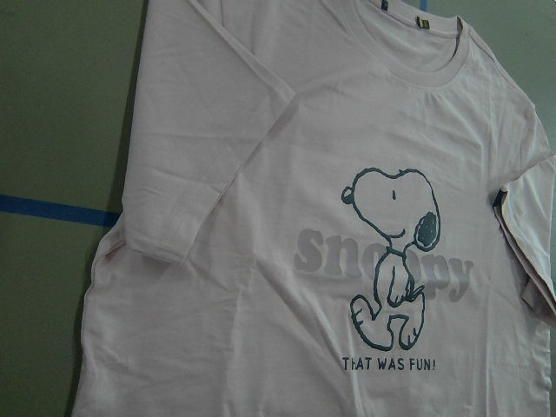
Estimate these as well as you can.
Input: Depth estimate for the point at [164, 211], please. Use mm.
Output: 278 mm
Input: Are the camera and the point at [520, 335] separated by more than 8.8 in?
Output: yep
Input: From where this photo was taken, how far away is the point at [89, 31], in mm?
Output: 276 mm
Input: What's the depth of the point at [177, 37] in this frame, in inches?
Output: 12.0 in
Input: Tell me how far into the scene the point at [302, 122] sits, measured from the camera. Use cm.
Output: 34.6 cm
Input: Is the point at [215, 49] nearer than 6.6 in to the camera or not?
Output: nope
